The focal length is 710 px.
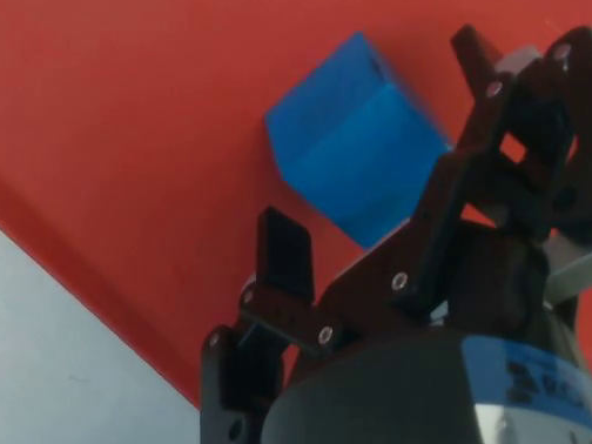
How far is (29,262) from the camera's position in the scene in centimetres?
31.0

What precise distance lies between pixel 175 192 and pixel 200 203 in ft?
0.039

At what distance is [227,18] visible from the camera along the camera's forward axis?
0.848 ft

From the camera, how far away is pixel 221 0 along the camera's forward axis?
0.834ft

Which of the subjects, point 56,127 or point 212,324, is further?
point 212,324

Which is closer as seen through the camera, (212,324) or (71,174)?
(71,174)

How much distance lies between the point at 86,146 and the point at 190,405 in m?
0.164

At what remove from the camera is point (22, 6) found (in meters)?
0.245

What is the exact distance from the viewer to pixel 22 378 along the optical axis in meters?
0.350

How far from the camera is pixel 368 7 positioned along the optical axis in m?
0.264

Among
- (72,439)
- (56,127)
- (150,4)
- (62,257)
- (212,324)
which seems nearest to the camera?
(150,4)

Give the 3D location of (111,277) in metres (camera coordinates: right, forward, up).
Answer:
(-0.083, 0.319, -0.025)

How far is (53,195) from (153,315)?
7.8 centimetres

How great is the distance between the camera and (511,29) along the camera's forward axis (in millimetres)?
277

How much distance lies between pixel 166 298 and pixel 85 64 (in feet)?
0.389

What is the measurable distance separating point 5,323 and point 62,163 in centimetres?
9.4

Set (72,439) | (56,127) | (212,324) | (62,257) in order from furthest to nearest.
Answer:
1. (72,439)
2. (212,324)
3. (62,257)
4. (56,127)

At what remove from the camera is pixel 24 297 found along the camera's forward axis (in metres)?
0.321

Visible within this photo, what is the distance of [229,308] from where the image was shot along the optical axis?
13.38 inches

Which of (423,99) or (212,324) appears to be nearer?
(423,99)

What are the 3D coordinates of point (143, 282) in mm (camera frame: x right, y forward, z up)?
(-69, 324, -28)

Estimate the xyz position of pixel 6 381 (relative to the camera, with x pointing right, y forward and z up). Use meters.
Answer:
(-0.143, 0.350, -0.079)

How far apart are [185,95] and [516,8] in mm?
128
